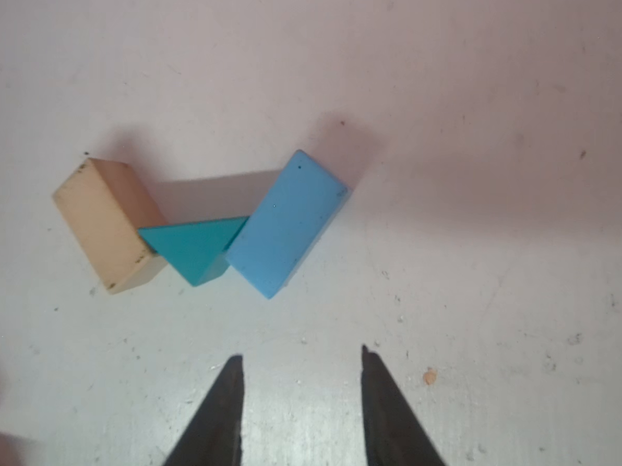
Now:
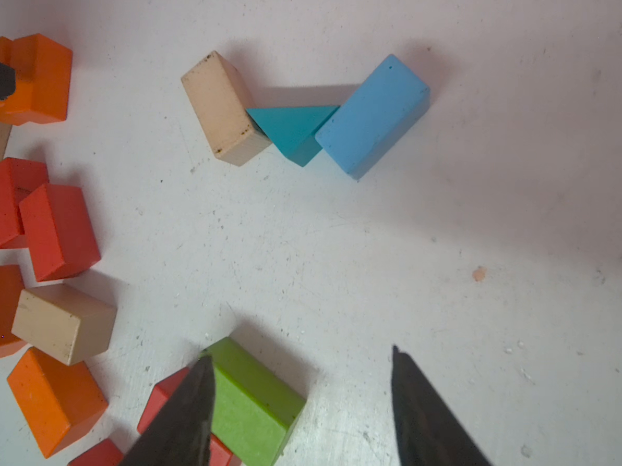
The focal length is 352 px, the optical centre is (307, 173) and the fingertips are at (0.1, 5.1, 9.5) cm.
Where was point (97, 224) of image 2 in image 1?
out of view
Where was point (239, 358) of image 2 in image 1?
out of view
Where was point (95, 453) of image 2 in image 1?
out of view
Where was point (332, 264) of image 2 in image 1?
[271, 386]
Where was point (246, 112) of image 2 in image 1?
[138, 234]
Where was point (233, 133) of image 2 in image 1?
[126, 262]
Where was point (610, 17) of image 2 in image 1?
[525, 75]
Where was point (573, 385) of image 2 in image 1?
out of view
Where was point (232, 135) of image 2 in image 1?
[125, 265]
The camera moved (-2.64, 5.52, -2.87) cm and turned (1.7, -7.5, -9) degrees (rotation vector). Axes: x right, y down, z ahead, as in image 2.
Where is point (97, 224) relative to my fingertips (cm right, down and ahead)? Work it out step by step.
Same point in image 1: out of view, so can't triangulate
Estimated depth: about 26.8 cm
Right of the camera: about -16.0 cm
Down from the camera: about 3.6 cm
From the fingertips = (right, down, depth) - fingertips = (-16.0, 3.6, 26.8) - (0.1, 5.1, 9.5) = (-16.1, -1.5, 17.3) cm
Between the fingers? no
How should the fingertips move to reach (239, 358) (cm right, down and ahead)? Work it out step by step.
Same point in image 1: out of view, so can't triangulate
Estimated depth: about 20.4 cm
Right of the camera: about -4.0 cm
Down from the camera: about 10.0 cm
From the fingertips = (right, down, depth) - fingertips = (-4.0, 10.0, 20.4) - (0.1, 5.1, 9.5) = (-4.1, 4.9, 10.9) cm
Between the fingers? no
